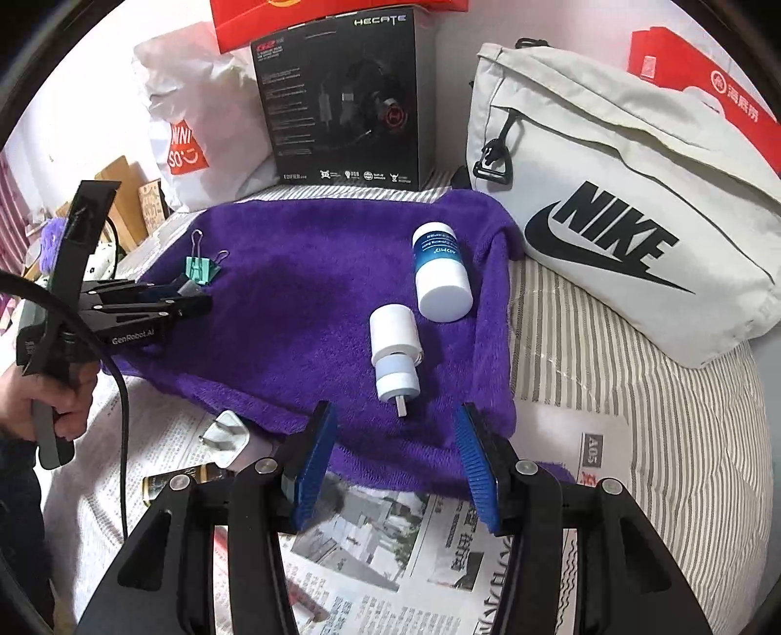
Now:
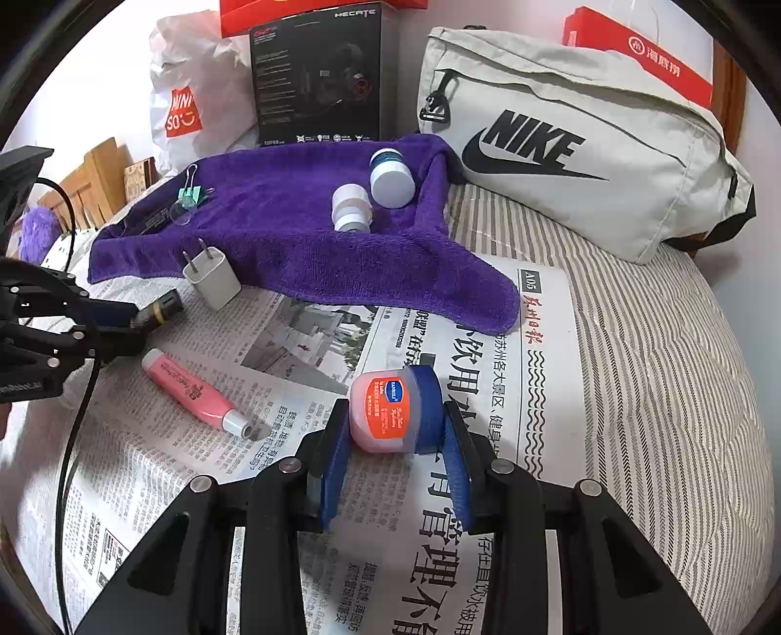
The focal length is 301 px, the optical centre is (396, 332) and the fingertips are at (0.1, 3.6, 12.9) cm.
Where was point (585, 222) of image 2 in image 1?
[658, 333]
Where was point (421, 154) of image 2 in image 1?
[476, 226]
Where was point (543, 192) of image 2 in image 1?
[618, 292]
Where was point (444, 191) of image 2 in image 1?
[506, 299]
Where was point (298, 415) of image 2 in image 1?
[353, 604]
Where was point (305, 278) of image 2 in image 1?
[346, 460]
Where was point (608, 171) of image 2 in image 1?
[698, 284]
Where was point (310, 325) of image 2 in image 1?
[357, 513]
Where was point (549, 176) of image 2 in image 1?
[629, 277]
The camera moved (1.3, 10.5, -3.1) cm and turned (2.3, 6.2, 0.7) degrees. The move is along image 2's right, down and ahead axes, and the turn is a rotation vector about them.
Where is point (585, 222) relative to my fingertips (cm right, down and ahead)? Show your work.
Match in image 1: (658, 333)
Lens distortion: too large to triangulate
Depth: about 22.4 cm
Right of the camera: about 17.4 cm
Down from the camera: about -10.0 cm
Offset = (right, down, depth) - fingertips = (17.4, -10.0, 22.4) - (0.1, 3.6, 12.9) = (17.3, -13.6, 9.5) cm
Would closing now pinch that exact spot? no
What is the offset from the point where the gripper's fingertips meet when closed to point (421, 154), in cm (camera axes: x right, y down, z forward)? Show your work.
Match in image 1: (476, 226)
Lens distortion: too large to triangulate
Depth: about 26.7 cm
Right of the camera: about 2.5 cm
Down from the camera: about -18.0 cm
Offset = (right, down, depth) - fingertips = (2.5, -18.0, 26.7) - (0.1, 3.6, 12.9) = (2.4, -21.6, 13.8) cm
Would closing now pinch that exact spot? no
